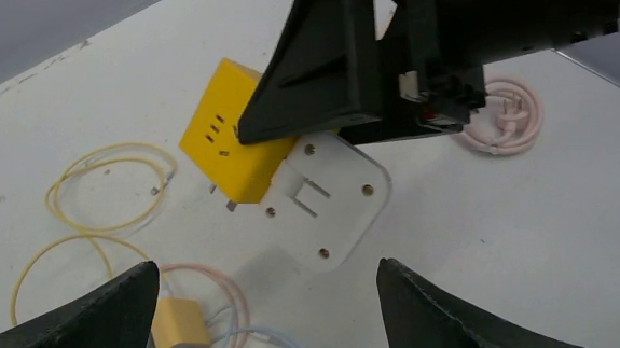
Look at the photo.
Prompt: Find: distance between gripper tips and the yellow plug at <179, 329>. I need it in millimeters. Use a full sentence.
Response: The separation between the fingertips and the yellow plug at <179, 329> measures 210 millimetres.

